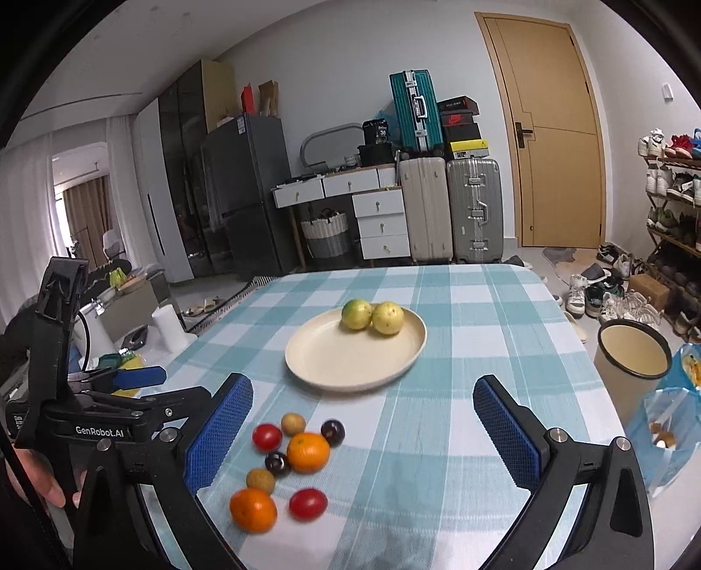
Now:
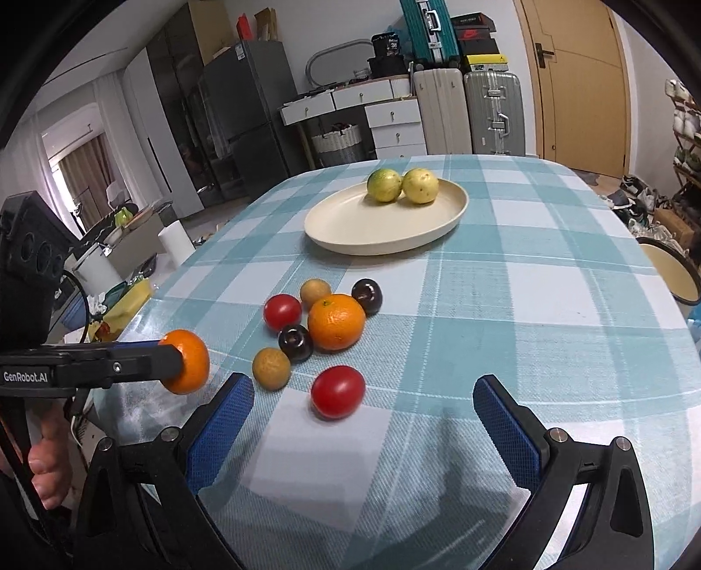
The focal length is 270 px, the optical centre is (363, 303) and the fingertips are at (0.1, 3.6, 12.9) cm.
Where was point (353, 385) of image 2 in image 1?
[319, 501]
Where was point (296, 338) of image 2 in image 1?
[278, 463]
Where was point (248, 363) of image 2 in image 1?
[242, 473]
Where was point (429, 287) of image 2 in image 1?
[383, 424]
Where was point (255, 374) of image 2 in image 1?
[249, 486]
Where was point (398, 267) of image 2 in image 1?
[360, 402]
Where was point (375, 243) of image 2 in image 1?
[342, 385]
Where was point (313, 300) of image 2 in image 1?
[291, 430]
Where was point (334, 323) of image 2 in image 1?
[306, 456]
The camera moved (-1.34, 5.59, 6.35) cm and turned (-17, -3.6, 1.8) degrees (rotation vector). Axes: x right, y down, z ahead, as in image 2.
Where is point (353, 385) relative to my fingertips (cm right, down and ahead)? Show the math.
Same point in image 1: (319, 501)
Lens distortion: too large to triangulate
Depth: about 14.4 cm
Right of the camera = (x - centre x) * depth / focal length = (353 - 363) * 14.4 / 270 = -0.5 cm
Down from the camera = (y - centre y) * depth / focal length = (385 - 303) * 14.4 / 270 = 4.4 cm
Offset = (right, down, depth) - fingertips = (-0.5, 4.4, 14.4) - (0.1, 3.6, 12.9) = (-0.6, 0.8, 1.5) cm
Is that point where the fingertips would close? maybe
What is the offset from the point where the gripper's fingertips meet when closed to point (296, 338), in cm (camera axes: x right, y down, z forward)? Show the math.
Same point in image 1: (278, 463)
Lens distortion: too large to triangulate
Depth: about 18.3 cm
Right of the camera = (x - centre x) * depth / focal length = (296 - 363) * 18.3 / 270 = -4.5 cm
Down from the camera = (y - centre y) * depth / focal length = (338 - 303) * 18.3 / 270 = 2.4 cm
Offset = (right, down, depth) - fingertips = (-4.5, 2.4, 18.3) - (0.1, 3.6, 12.9) = (-4.6, -1.2, 5.4) cm
Is that point where the fingertips would close? no
